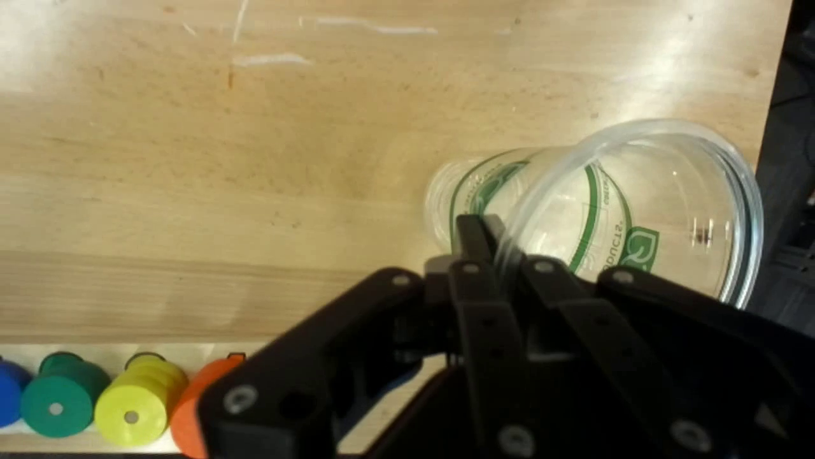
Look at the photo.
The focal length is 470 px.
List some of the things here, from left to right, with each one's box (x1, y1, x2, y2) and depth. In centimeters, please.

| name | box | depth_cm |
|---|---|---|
| blue cylinder | [0, 361, 32, 427] | 25.0 |
| green cylinder | [21, 353, 111, 437] | 24.6 |
| yellow cylinder | [94, 355, 187, 447] | 24.1 |

